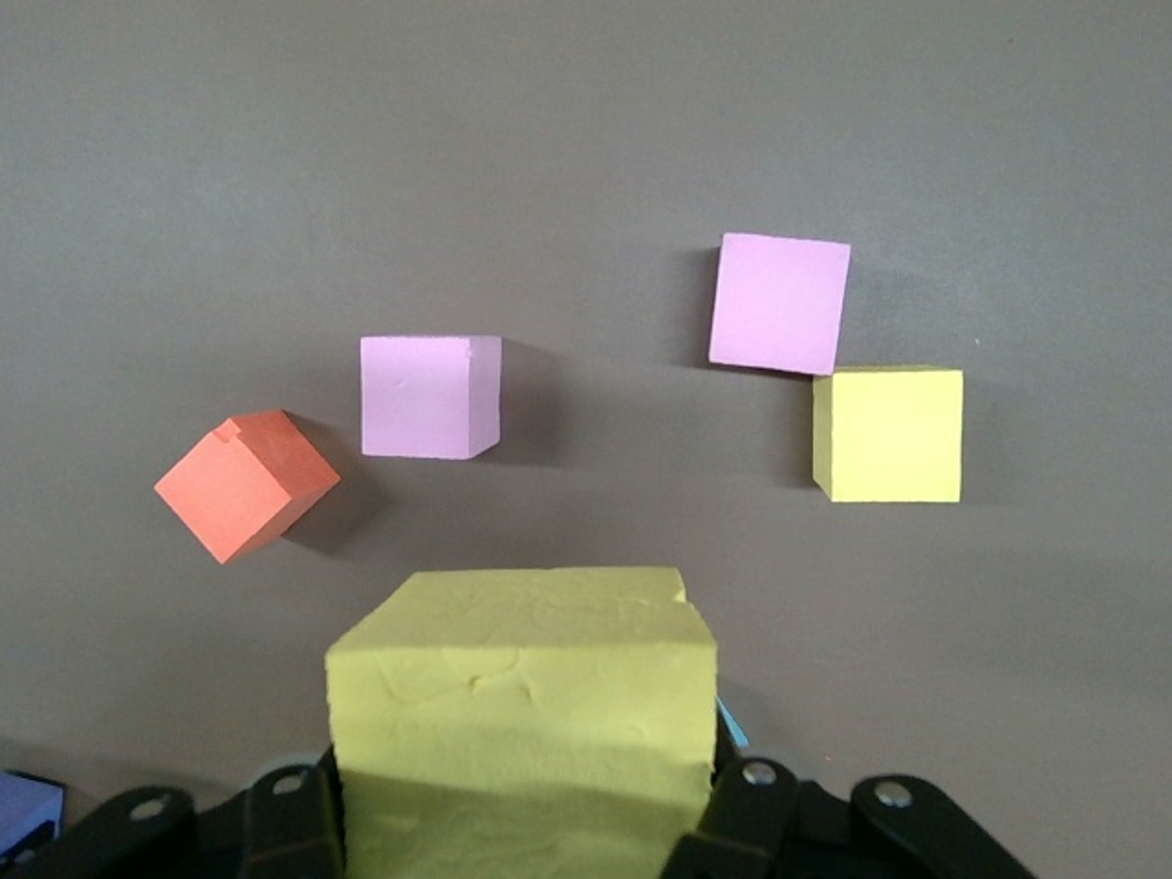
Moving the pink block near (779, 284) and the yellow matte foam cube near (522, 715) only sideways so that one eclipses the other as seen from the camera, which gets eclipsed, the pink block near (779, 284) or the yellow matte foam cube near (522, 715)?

The pink block.

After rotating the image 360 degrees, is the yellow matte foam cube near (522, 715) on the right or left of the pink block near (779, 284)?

Left.

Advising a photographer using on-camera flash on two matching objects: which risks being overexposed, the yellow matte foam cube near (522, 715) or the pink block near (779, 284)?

The yellow matte foam cube.

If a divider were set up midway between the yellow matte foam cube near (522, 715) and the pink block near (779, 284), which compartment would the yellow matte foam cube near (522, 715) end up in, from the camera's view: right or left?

Left.

